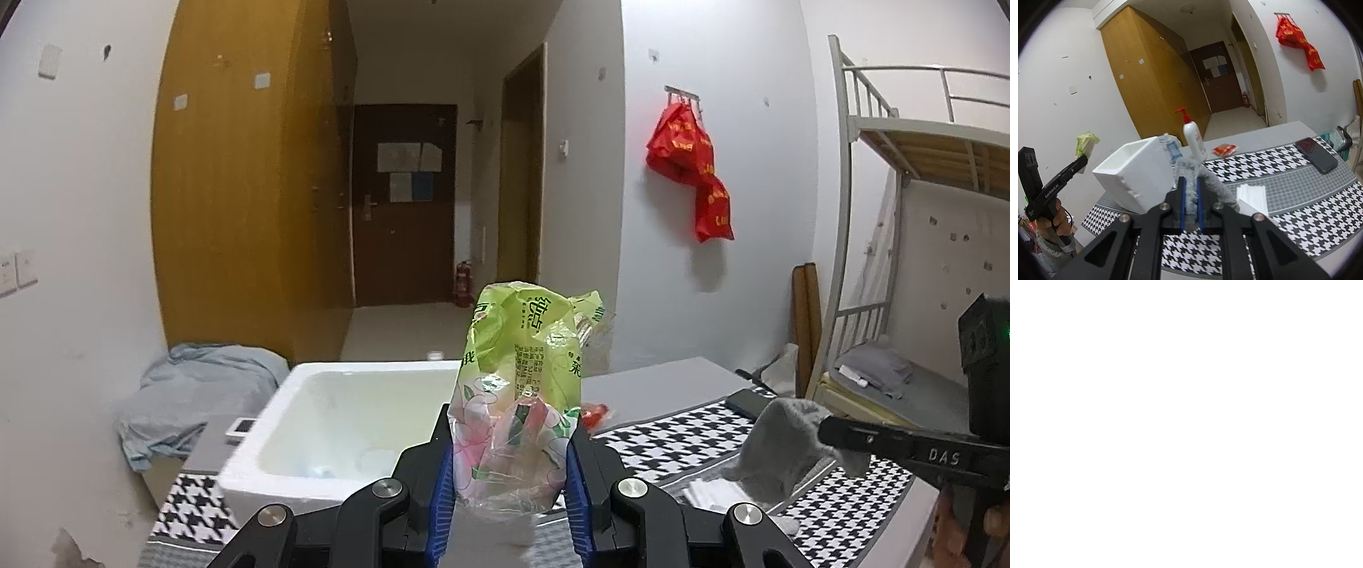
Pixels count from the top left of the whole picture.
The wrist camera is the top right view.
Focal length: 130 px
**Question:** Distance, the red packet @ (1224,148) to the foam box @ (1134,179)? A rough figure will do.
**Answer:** About 12 inches.

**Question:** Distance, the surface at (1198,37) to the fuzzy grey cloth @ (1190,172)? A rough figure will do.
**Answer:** About 164 inches.

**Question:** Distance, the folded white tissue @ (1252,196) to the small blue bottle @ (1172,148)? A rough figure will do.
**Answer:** About 14 inches.

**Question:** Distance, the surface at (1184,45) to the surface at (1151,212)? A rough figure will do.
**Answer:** About 156 inches.

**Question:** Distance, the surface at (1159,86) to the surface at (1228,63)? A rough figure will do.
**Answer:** About 108 inches.

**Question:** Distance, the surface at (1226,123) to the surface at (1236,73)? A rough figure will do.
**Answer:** About 64 inches.

